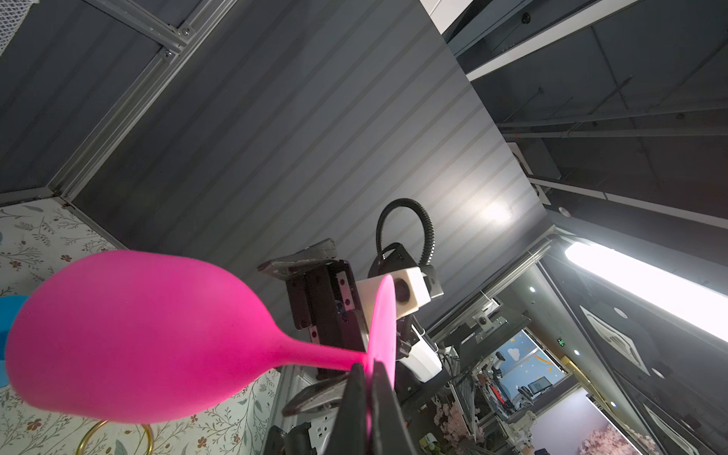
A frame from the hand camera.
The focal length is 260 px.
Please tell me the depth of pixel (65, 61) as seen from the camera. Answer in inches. 17.6
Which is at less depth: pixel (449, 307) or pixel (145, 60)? pixel (145, 60)
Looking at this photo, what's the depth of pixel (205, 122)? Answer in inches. 25.6
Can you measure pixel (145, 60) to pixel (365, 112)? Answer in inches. 19.6
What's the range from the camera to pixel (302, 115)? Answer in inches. 26.1
